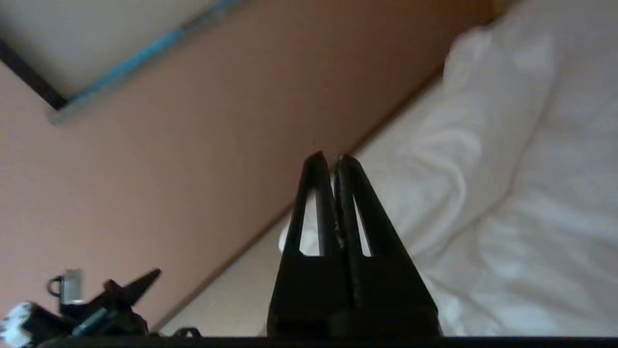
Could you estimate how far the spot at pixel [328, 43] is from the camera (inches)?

62.0 inches

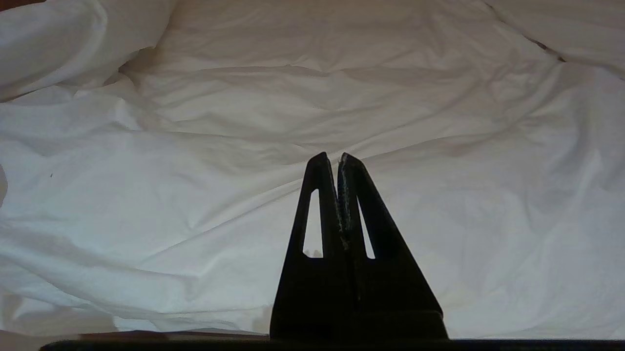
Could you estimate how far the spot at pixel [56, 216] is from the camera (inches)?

13.2 inches

